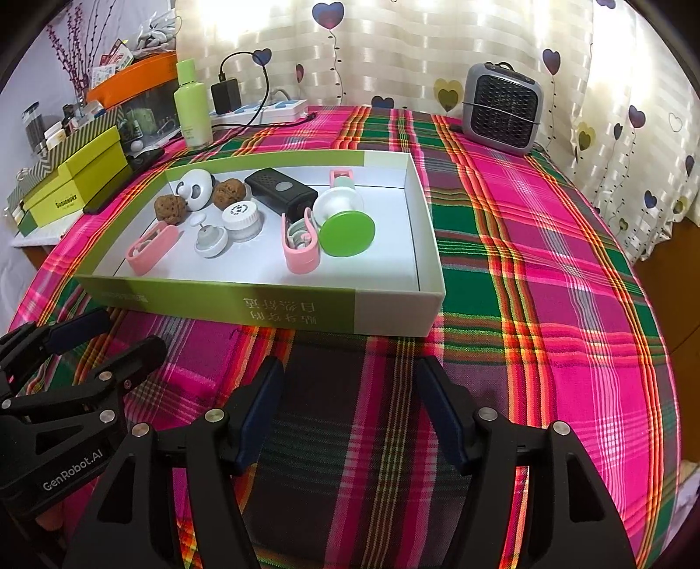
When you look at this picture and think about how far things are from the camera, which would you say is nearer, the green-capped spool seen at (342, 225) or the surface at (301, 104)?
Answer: the green-capped spool seen at (342, 225)
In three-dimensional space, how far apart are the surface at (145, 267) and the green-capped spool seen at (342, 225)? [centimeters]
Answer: approximately 15.1 cm
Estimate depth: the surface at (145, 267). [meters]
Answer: approximately 0.160 m
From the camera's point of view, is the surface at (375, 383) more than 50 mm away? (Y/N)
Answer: Y
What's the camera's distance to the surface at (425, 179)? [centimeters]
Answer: approximately 23.5 cm
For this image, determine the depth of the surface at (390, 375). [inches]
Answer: approximately 4.8 in
